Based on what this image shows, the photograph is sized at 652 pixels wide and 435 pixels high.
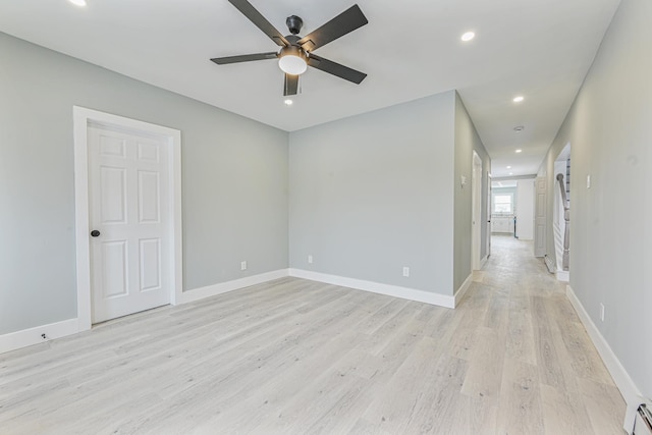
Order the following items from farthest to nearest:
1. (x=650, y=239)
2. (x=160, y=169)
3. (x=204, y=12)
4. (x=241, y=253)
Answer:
(x=241, y=253)
(x=160, y=169)
(x=204, y=12)
(x=650, y=239)

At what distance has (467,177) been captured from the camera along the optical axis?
3.89 m

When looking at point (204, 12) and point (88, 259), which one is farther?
point (88, 259)

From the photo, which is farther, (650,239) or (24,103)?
(24,103)

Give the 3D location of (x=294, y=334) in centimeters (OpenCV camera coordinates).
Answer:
(-29, 109, 256)

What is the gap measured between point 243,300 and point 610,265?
11.7 feet

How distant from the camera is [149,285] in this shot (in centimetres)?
319

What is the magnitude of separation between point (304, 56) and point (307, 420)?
2.33 m

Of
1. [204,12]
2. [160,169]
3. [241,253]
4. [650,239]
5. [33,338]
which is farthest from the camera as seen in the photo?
[241,253]

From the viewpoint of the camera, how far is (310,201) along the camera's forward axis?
462 cm

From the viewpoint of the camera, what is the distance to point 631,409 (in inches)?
55.2

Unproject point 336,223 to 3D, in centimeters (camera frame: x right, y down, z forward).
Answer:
(17, 10, 430)

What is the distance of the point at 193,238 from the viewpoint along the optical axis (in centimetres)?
352

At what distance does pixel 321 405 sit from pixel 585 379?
5.90 feet

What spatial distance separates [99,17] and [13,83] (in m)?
0.98

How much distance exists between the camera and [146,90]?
3.04 m

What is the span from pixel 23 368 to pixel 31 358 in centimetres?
16

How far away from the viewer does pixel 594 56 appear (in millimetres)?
2473

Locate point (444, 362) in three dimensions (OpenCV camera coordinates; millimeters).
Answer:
(905, 1103, 2098)

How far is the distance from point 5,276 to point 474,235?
6.07m

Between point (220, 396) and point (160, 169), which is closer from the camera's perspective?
point (220, 396)

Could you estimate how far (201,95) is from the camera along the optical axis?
335 centimetres

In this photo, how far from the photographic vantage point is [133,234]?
10.0 feet
